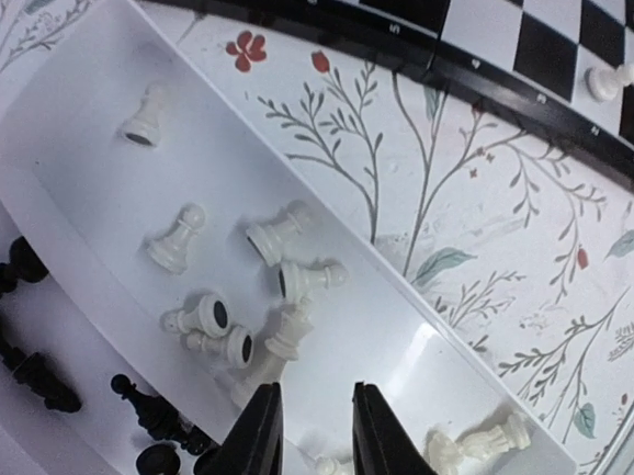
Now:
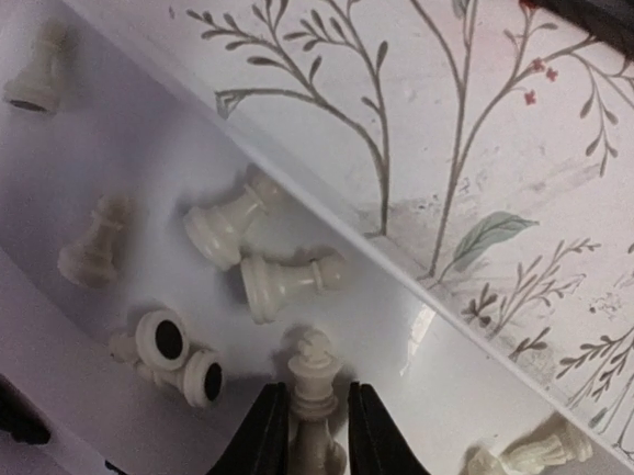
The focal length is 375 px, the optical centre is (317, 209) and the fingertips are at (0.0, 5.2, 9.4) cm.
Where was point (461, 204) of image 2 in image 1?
[422, 240]
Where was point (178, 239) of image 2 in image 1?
[234, 247]
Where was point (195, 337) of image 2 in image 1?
[234, 317]
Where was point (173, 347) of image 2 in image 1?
[223, 320]
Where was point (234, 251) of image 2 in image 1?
[279, 254]
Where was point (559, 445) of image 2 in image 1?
[502, 434]
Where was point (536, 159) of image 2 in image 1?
[476, 214]
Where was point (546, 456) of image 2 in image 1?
[492, 443]
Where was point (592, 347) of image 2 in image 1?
[525, 356]
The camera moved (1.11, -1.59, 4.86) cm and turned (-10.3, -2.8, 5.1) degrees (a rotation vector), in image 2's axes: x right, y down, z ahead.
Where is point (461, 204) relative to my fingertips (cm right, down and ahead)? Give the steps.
Same point in image 1: (422, 240)
Lens distortion: small
Without the rotation = (422, 240) rotated by (10.3, 2.8, -5.1) degrees = (442, 162)
Parallax in y = 162 - 204 = -42 px
Pixels from centre = 162 - 209 = -47 px
Depth = (focal length * move down - pixels from centre * move ahead) / parallax = (375 * (-1.59) - (-47) * 4.86) / (-42) = (-596.25 - (-228.42)) / (-42) = -367.83 / (-42) = 8.8 cm
Right of the camera = (x - centre x) * depth / focal length = (461 - 317) * 8.8 / 375 = 3.4 cm
Down from the camera = (y - centre y) * depth / focal length = (204 - 209) * 8.8 / 375 = -0.1 cm
From the fingertips = (right, down, depth) - fingertips = (3.4, -0.1, 8.8) - (0.0, 5.2, 9.4) = (3.4, -5.3, -0.6) cm
Is that point where the fingertips would close? no
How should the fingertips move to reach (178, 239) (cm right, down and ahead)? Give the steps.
Same point in image 1: (234, 247)
Lens distortion: small
Without the rotation = (234, 247) rotated by (10.3, 2.8, -5.1) degrees = (254, 186)
Parallax in x = 254 - 178 = 76 px
Pixels from centre = 254 - 317 = -63 px
Depth = (focal length * move right - pixels from centre * move ahead) / parallax = (375 * 1.11 - (-63) * 4.86) / 76 = (416.25 - (-306.18)) / 76 = 722.43 / 76 = 9.5 cm
Right of the camera: about -3.7 cm
Down from the camera: about 0.8 cm
From the fingertips = (right, down, depth) - fingertips = (-3.7, 0.8, 9.5) - (0.0, 5.2, 9.4) = (-3.7, -4.4, 0.1) cm
Is that point where the fingertips would close? no
